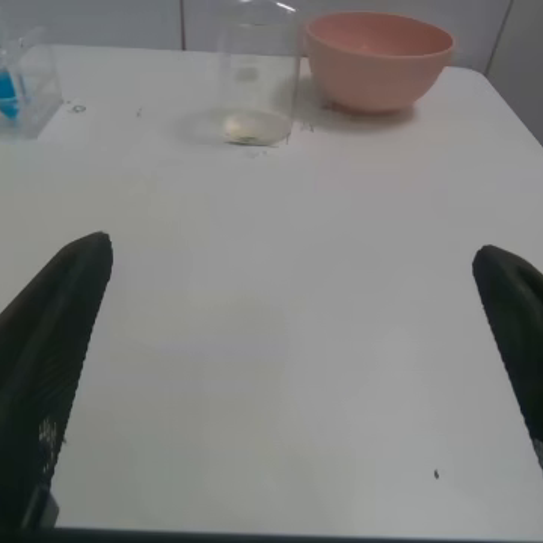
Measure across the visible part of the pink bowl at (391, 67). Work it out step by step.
Physical size ≈ 13.0 cm
Opposite edges: (309, 62), (448, 62)
Size in pixels = 448 - 309 = 139 px
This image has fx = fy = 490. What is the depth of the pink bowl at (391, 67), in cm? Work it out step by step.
Distance from the camera = focal length * physical size / size in pixels = 490 * 13.0 / 139 = 45.8 cm
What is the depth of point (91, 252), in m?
0.107
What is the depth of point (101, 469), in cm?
22.5
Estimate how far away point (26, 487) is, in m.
0.076
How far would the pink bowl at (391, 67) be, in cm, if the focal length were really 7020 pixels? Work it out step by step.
Distance from the camera = focal length * physical size / size in pixels = 7020 * 13.0 / 139 = 656.5 cm
